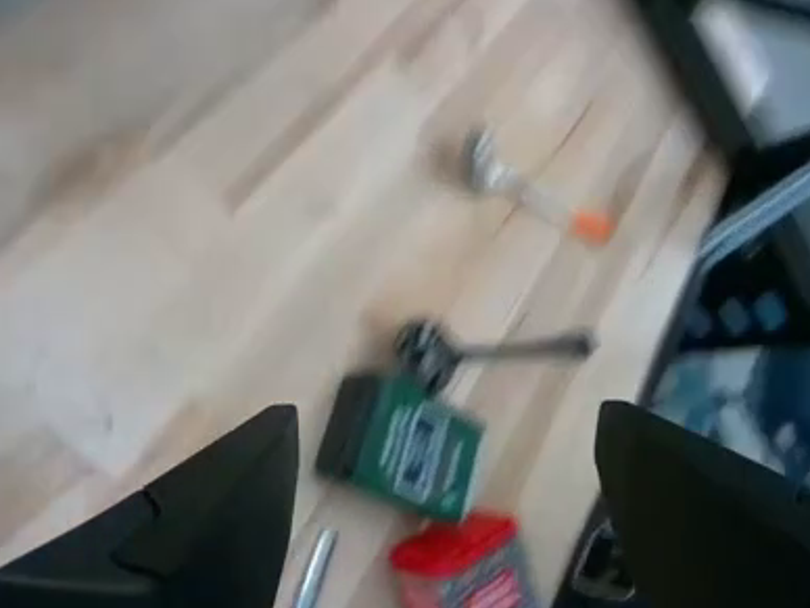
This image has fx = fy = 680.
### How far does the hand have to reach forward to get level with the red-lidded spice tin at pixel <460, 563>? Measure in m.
Around 0.177 meters forward.

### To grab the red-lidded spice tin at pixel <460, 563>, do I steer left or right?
Should be right.

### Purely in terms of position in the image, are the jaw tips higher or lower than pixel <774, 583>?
In the image, the jaw tips appear higher than pixel <774, 583>.

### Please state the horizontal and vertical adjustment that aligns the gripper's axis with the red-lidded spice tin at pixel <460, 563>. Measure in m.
You'd move 0.024 meters right and 0.177 meters down.

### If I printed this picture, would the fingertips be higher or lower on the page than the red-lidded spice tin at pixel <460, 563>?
The fingertips are higher in the picture.

